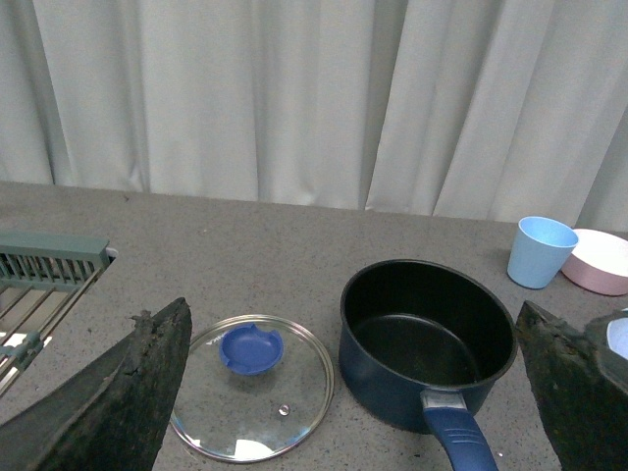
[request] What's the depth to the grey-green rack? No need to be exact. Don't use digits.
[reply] fifty-nine centimetres
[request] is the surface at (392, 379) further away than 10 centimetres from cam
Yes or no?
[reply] yes
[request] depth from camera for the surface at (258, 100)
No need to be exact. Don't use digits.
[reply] sixty-three centimetres
